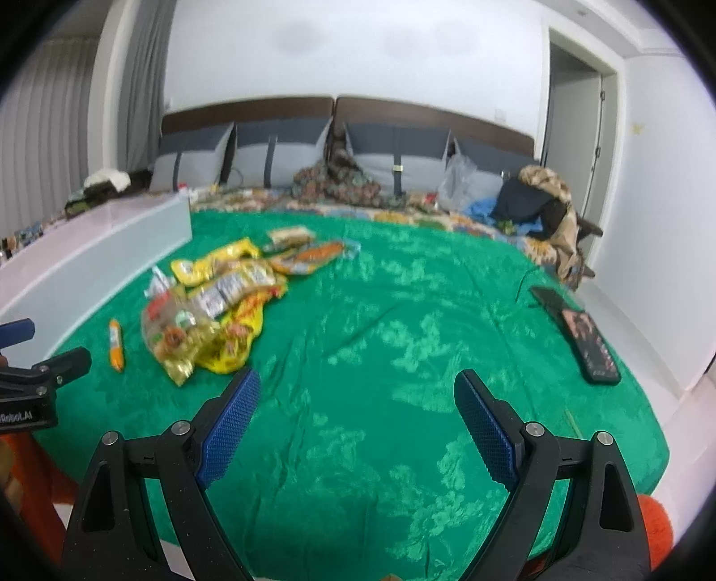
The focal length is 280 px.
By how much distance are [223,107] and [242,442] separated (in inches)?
74.64

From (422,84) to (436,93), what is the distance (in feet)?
0.328

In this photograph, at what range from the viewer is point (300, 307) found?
14.01 inches

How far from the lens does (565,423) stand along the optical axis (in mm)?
209

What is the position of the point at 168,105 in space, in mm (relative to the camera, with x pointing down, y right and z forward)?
(-1400, -1365, 1309)

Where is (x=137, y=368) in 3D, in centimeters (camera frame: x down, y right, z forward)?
(7.9, -23.8, 22.7)

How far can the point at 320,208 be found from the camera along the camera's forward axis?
1.078 meters

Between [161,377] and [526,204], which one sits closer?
[161,377]

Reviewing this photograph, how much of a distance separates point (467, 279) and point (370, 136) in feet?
3.877

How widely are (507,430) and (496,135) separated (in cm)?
180.0

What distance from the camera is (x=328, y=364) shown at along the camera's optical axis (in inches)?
10.84

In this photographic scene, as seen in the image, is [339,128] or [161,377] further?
[339,128]

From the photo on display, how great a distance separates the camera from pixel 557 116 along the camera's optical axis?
1.366 metres

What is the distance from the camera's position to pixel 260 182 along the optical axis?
133.7 cm

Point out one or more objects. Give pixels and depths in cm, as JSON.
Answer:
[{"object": "green blanket", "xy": [402, 340], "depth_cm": 31.8}]

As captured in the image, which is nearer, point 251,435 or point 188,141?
point 251,435

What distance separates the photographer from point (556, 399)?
241mm

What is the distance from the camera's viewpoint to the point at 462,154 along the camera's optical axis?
1.294 m
